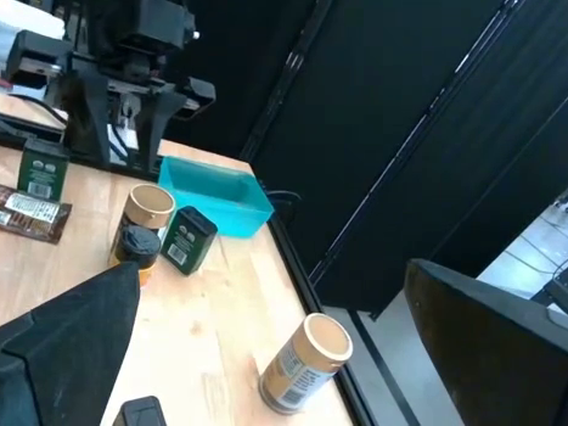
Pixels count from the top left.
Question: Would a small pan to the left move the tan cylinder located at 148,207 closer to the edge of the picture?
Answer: no

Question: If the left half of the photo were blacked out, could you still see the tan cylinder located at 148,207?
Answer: no

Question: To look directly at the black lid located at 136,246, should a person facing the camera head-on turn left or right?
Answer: right

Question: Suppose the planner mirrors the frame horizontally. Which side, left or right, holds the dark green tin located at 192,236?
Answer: right

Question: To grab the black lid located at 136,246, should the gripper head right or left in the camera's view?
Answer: left

